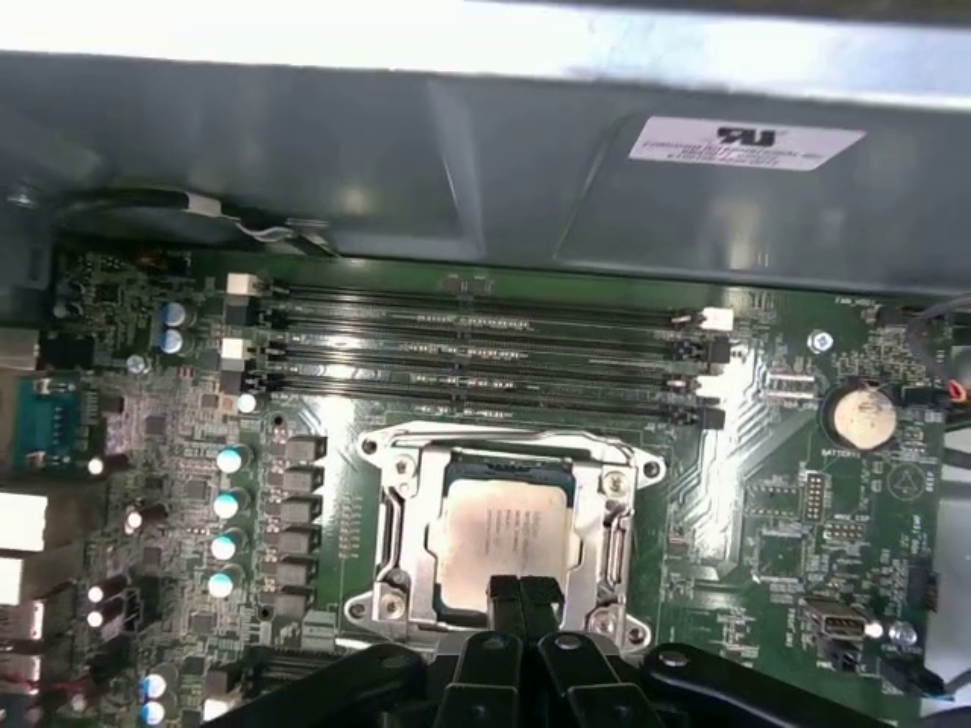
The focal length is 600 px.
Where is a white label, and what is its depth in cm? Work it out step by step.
Location: (669, 137)
Edge pixels: (639, 137), (843, 151)
Apparent span = sqrt((843 - 639)^2 + (151 - 137)^2) = 204 px
Actual span: about 3.1 cm
Depth = focal length * actual span / apparent span = 600 * 3.1 / 204 = 9.1 cm
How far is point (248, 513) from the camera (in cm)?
20.7
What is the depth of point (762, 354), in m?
0.201
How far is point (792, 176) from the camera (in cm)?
10.3
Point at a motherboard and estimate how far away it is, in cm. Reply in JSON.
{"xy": [308, 448], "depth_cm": 20.1}
